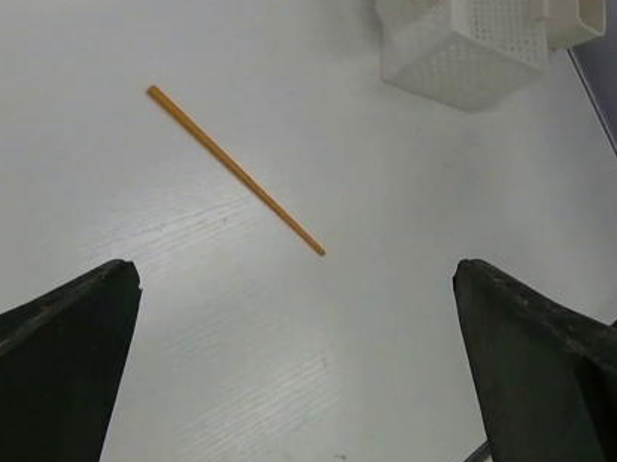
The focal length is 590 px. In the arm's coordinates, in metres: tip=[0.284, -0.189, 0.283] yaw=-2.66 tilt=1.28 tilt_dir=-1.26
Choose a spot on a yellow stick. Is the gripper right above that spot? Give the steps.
Yellow stick: at (157, 91)
Spot straight below the gripper: (101, 354)
Offset right in the picture: about 0.017 m
Offset up in the picture: about 0.192 m
Picture right, in the arm's axes = (cos(yaw), sin(yaw)) = (cos(-2.66), sin(-2.66)) = (-0.886, -0.463)
Picture up, in the arm's axes = (-sin(yaw), cos(yaw)) = (0.463, -0.886)
Move = offset right * picture right + offset up * picture up = 0.017 * (-0.886, -0.463) + 0.192 * (0.463, -0.886) = (0.074, -0.178) m
Target = tip + move = (0.284, -0.189) + (0.074, -0.178) = (0.358, -0.367) m
Distance to move = sqrt(0.074^2 + (-0.178)^2) = 0.193 m
Lined up (within 0.02 m)? 0.193 >= 0.02, so no
